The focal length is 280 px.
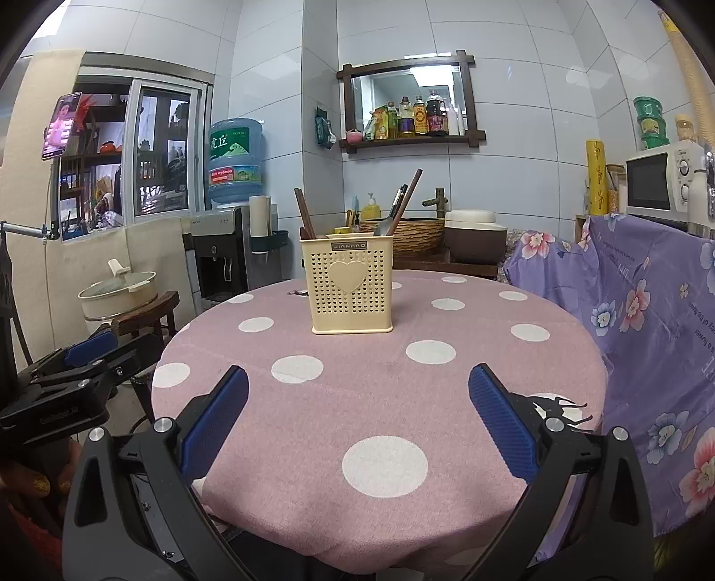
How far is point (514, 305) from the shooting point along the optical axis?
0.510 metres

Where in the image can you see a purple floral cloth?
[647,304]

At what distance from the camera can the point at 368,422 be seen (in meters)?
0.246

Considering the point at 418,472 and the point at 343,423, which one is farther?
the point at 343,423

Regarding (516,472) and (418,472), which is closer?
(516,472)

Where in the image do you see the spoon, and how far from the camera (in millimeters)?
(384,226), 440 millimeters

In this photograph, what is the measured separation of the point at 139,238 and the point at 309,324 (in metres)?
0.941

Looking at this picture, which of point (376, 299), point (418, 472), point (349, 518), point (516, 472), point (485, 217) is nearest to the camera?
point (516, 472)

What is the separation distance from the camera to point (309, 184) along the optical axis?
1173 mm

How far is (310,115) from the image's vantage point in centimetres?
110.5

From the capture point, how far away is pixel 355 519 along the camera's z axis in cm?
14.2

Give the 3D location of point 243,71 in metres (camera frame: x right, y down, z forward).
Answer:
(-0.634, -1.201, 1.065)

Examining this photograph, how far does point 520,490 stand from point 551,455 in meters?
0.160

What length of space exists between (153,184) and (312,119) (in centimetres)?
82.3

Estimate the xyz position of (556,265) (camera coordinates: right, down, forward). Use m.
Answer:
(0.661, -0.076, 0.743)

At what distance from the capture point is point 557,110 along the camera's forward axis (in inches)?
35.71

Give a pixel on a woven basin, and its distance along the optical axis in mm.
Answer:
[411,233], 1007 mm

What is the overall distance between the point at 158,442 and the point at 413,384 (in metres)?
0.284

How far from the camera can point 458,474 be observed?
172mm

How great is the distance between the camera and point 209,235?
1039 mm
